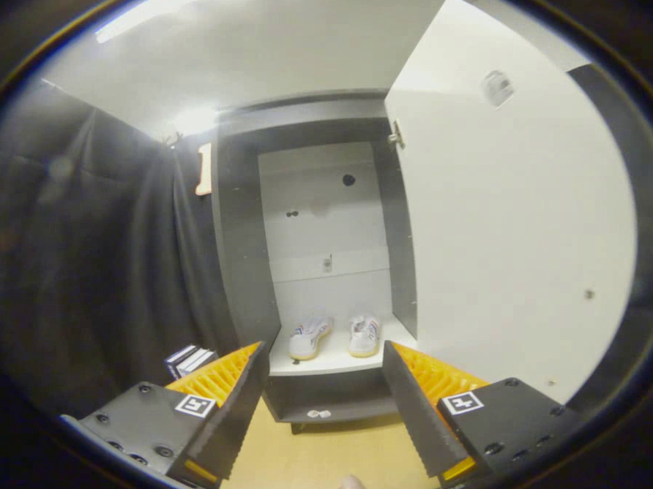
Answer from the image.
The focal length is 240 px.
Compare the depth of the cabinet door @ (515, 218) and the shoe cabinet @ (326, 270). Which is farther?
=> The shoe cabinet
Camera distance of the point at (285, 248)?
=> 69.6 cm
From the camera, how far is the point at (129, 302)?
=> 60.3 cm
